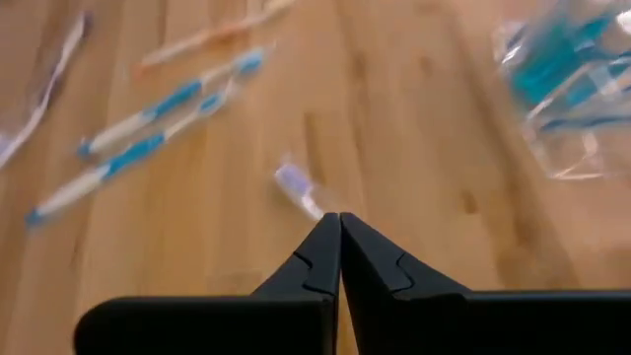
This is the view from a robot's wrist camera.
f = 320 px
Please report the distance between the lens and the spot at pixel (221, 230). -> around 24.7 centimeters
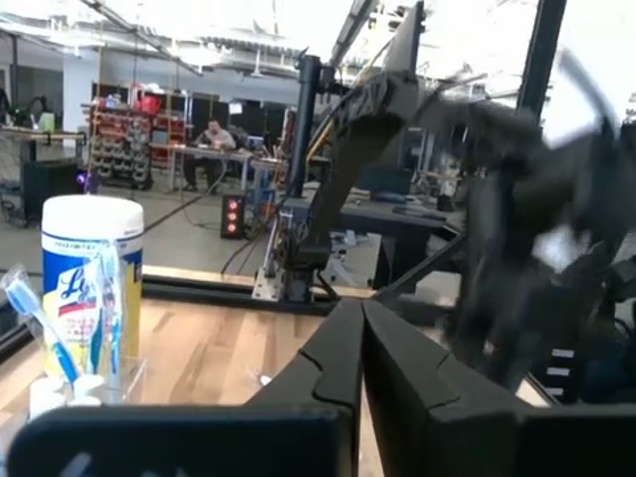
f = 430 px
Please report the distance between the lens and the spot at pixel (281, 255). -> around 80.2 centimeters
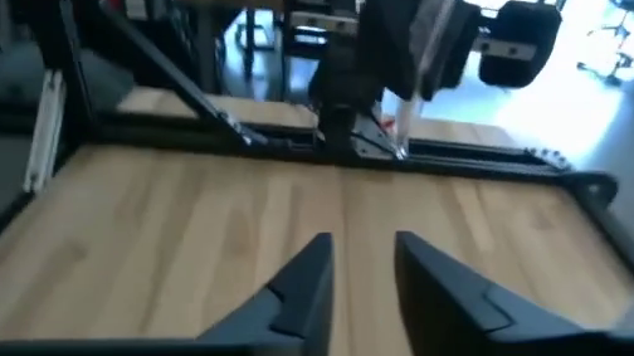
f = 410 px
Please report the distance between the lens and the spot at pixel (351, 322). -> around 39.3 centimeters
